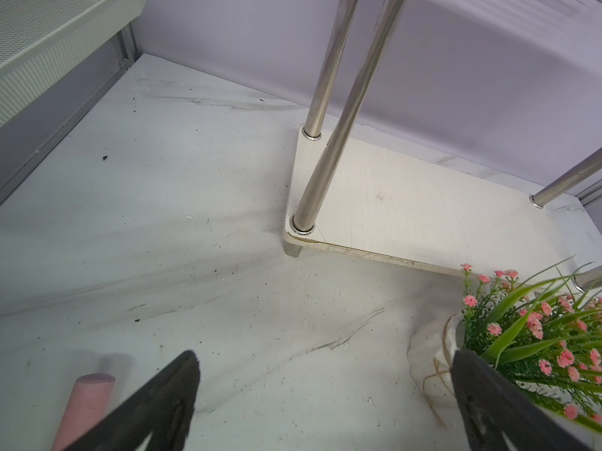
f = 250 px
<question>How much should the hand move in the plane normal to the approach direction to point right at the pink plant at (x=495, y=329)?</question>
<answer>14.1 cm right / 8.6 cm down</answer>
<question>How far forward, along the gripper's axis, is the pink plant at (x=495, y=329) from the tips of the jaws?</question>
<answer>9.2 cm</answer>
